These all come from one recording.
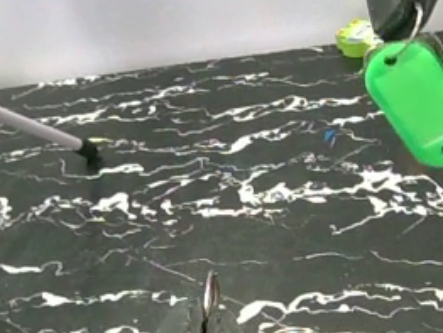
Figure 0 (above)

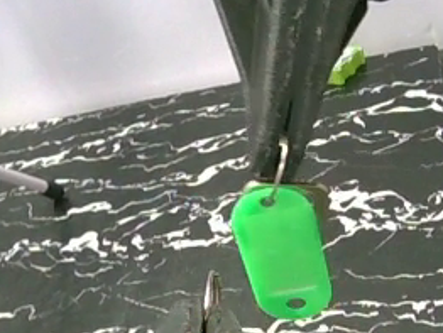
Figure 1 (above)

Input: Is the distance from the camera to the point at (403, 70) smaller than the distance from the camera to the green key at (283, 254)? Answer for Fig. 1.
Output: no
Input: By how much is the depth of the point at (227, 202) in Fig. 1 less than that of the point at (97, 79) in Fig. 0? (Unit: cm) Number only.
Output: 25.9
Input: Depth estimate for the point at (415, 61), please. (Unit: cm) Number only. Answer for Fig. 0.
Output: 20.6
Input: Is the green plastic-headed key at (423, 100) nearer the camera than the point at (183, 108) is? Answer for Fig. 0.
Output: yes
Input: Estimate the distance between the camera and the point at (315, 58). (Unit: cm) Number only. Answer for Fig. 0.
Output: 77.0
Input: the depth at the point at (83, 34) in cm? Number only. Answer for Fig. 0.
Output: 90.1
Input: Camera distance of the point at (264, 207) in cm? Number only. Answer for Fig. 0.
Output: 58.9
